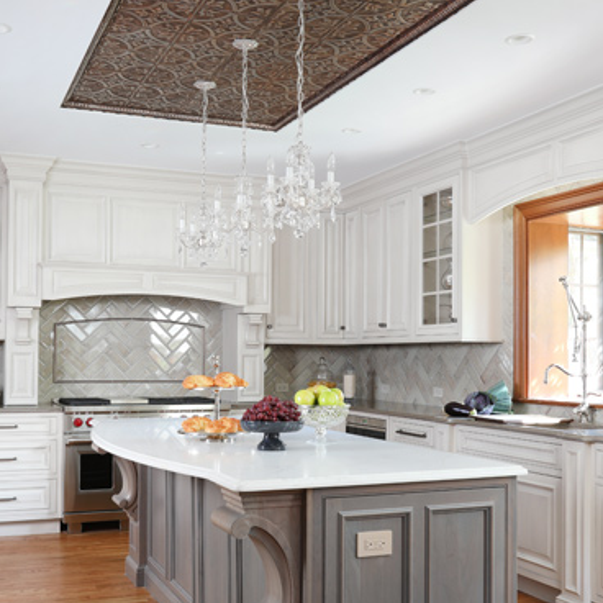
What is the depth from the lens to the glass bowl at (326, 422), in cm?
325.2
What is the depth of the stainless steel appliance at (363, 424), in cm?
591.2
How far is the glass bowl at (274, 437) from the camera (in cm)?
315.1
